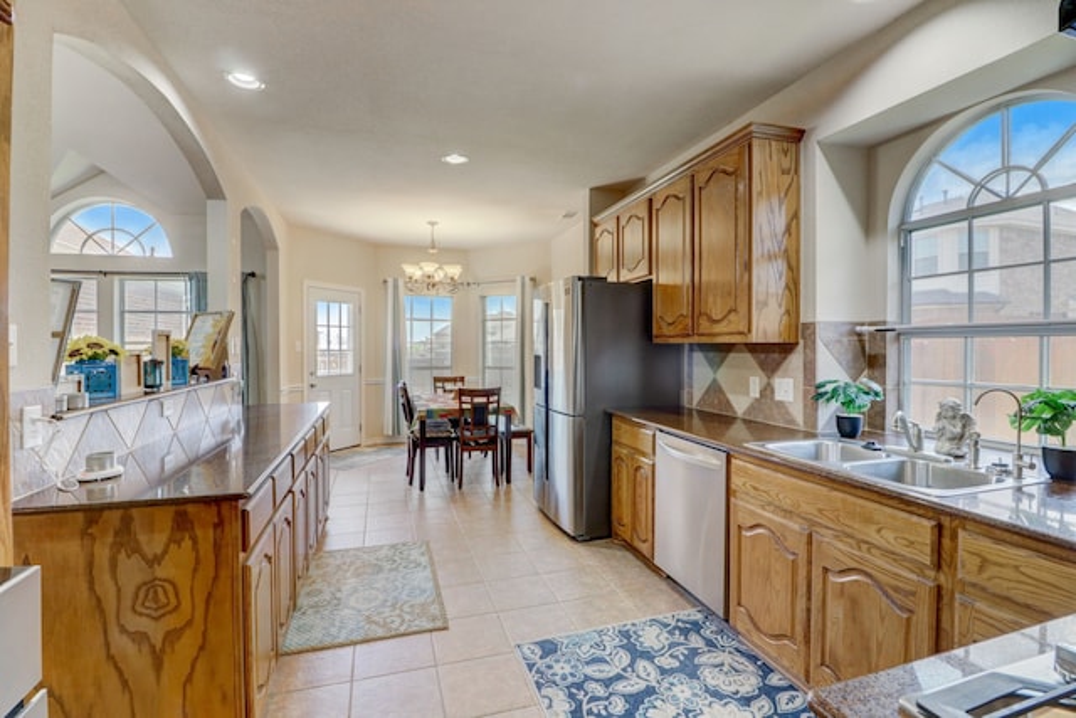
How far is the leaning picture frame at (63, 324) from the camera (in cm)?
178.1
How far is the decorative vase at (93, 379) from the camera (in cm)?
201.4
